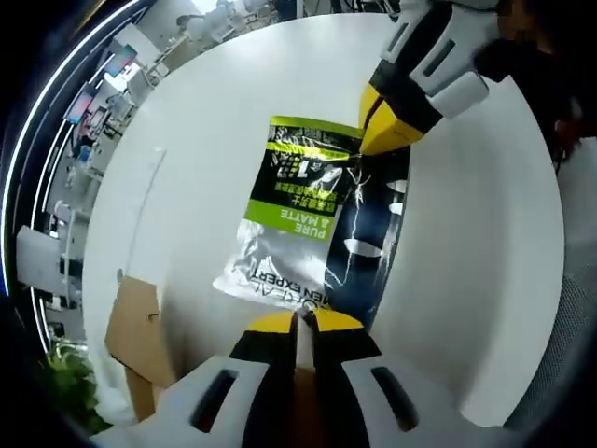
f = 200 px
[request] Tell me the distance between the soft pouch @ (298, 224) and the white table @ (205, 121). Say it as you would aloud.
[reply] Twenty-two centimetres
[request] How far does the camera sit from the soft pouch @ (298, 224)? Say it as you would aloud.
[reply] Fourteen centimetres
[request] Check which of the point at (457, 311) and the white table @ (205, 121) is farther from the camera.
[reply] The white table @ (205, 121)
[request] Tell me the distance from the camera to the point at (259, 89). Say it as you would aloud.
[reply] Twenty-two centimetres
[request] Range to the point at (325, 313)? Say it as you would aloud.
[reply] Ten centimetres
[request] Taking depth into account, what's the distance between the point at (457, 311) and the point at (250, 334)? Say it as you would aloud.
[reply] Thirteen centimetres
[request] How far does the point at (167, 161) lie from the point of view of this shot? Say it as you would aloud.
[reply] Twenty-four centimetres
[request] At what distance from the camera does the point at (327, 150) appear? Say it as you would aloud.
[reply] Fifteen centimetres
